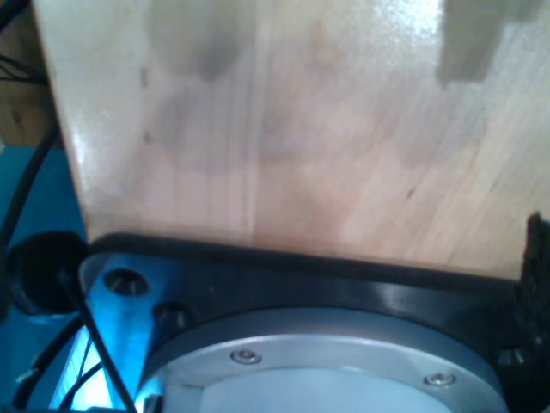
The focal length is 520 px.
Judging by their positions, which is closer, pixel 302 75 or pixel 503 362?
pixel 302 75

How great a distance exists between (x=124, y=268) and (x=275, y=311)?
4.1cm

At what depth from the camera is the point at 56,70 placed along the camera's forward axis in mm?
102

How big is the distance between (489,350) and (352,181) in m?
0.07

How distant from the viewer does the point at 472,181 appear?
114mm

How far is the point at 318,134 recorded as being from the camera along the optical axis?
10.8cm

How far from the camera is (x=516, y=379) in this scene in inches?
6.32

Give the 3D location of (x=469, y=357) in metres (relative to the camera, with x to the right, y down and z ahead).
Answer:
(0.054, 0.041, 0.146)

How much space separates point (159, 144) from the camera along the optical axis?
4.45 inches

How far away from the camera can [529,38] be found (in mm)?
91

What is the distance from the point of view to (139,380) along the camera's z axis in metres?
0.18

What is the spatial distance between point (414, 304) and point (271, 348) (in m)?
0.04

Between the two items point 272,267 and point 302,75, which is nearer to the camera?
point 302,75

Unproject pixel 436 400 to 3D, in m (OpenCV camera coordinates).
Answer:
(0.047, 0.055, 0.151)

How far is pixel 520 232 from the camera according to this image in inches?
4.88

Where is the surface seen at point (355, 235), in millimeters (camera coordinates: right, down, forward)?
(20, 6, 128)

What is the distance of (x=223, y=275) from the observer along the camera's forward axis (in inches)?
5.30

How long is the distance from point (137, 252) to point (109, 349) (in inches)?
1.95

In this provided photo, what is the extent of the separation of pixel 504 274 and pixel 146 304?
0.10 metres

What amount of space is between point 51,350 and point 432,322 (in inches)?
6.13

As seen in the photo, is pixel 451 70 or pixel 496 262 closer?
pixel 451 70
